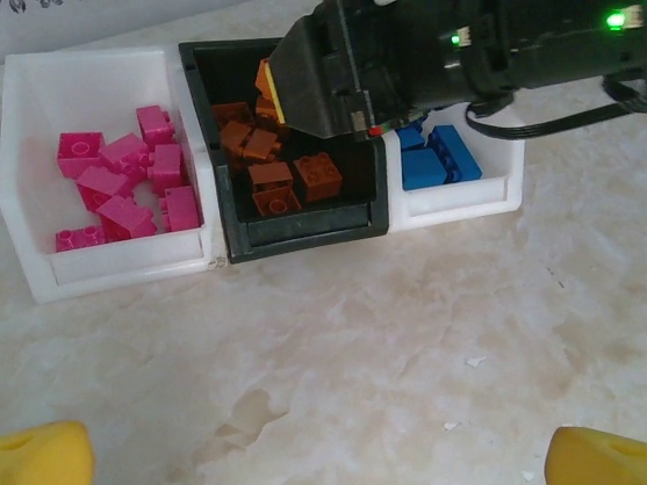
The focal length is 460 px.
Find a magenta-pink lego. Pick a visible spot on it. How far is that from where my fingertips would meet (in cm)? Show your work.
Where the fingertips would meet: at (319, 448), depth: about 9.4 cm
Magenta-pink lego: at (88, 237), depth: about 30.9 cm
Forward = object depth - fingertip depth = 30.9 - 9.4 = 21.5 cm
Right of the fingertips: about -15.5 cm
Down from the fingertips: about -6.5 cm
Straight-line distance = sqrt(forward^2 + right^2 + down^2) = sqrt(21.5^2 + (-15.5)^2 + (-6.5)^2) = 27.3 cm
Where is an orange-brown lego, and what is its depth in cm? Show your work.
Location: (321, 176)
Edges: (314, 155), (326, 198)
Size in the image = sqrt((326 - 314)^2 + (198 - 155)^2) = 45 px
Real size: about 3.8 cm
Depth = focal length * real size / size in the image = 460 * 3.8 / 45 = 38.8 cm
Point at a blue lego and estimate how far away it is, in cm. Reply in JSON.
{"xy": [424, 171], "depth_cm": 37.3}
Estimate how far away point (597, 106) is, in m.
0.521
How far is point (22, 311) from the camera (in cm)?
30.3
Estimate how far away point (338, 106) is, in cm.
23.1
